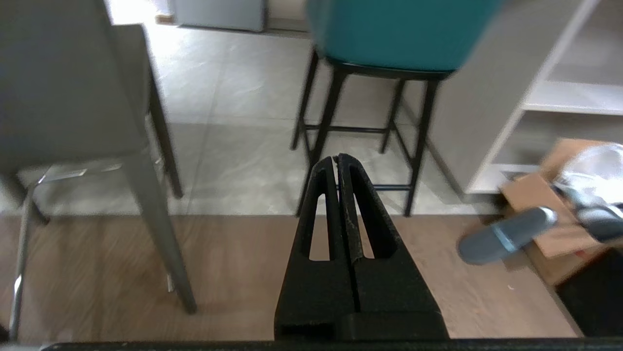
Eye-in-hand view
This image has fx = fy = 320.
the grey slipper at (506,234), width
=> 103 mm
Could you work out the distance between the grey slipper at (506,234) and the cardboard box at (563,238)?
=> 141 mm
how far away is the cardboard box at (563,238) from the camera in this shot
=> 891 mm
